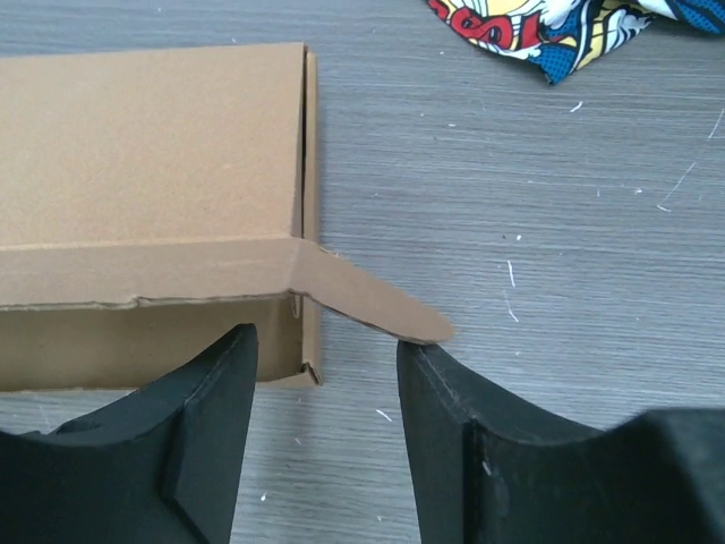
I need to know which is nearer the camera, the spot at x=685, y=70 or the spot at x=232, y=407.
spot at x=232, y=407
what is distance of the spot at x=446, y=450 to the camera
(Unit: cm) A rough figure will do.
9
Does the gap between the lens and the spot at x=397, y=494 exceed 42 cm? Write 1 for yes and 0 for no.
0
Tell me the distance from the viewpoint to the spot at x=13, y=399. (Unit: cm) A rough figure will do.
26
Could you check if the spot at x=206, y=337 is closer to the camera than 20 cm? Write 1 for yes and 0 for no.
0
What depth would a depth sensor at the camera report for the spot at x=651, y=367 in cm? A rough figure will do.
28
